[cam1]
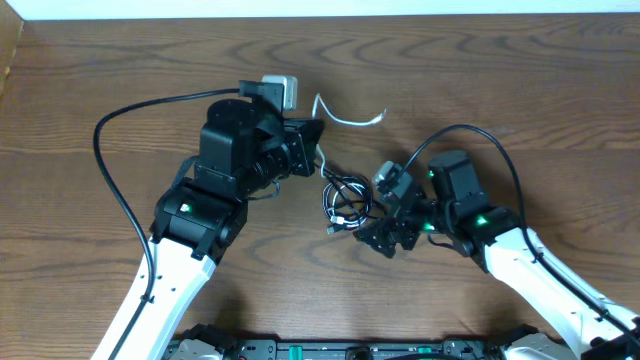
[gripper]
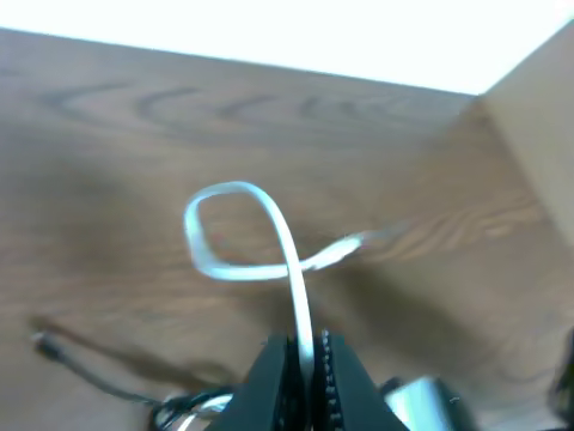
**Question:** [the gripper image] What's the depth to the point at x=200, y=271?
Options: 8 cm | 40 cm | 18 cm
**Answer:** 40 cm

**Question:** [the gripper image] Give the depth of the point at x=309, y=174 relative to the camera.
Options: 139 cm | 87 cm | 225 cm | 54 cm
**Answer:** 54 cm

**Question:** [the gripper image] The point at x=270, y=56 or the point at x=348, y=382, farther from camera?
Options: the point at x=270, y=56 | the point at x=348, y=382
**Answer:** the point at x=270, y=56

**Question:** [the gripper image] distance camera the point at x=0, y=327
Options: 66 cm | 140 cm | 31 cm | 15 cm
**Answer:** 31 cm

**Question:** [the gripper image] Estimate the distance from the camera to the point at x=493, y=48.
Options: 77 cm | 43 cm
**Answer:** 77 cm

